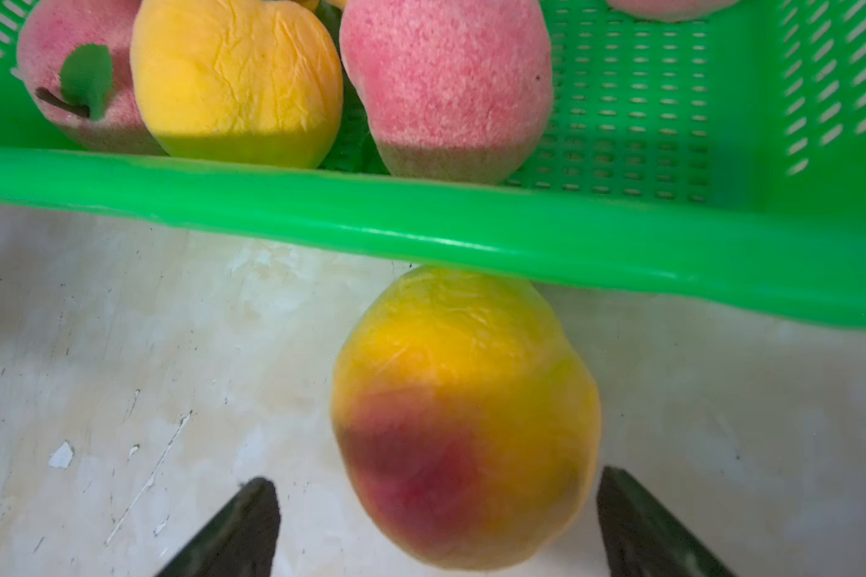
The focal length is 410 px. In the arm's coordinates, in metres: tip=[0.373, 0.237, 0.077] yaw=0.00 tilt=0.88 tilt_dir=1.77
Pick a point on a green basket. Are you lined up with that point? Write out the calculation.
Green basket: pixel (787, 157)
Where the gripper would land if lowered vertically: (439, 500)
Gap right in the image ≈ 0.115 m
Gap up in the image ≈ 0.098 m
Image right, in the arm's axes = (cos(yaw), sin(yaw)) = (cos(0.00), sin(0.00)) = (1.000, 0.000)
Image up, in the arm's axes = (-sin(yaw), cos(yaw)) = (0.000, 1.000)
Move = gap right × image right + gap up × image up = 0.115 × (1.000, 0.000) + 0.098 × (0.000, 1.000) = (0.115, 0.098) m
Target = tip + move = (0.373, 0.237) + (0.115, 0.098) = (0.488, 0.335) m
Distance to move = √(0.115² + 0.098²) = 0.151 m
Lined up (within 0.02 m)? 0.151 ≥ 0.02, so no
